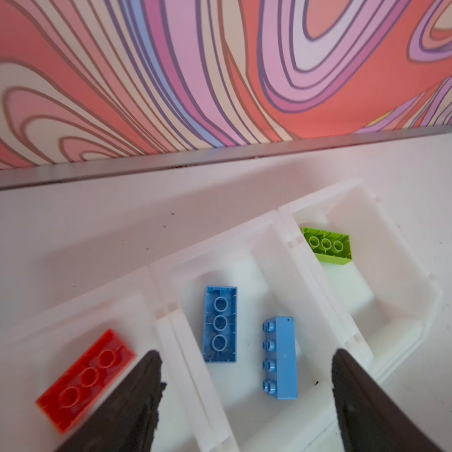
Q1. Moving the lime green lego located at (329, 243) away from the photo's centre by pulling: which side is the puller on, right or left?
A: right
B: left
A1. A

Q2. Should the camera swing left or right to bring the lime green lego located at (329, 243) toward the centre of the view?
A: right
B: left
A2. A

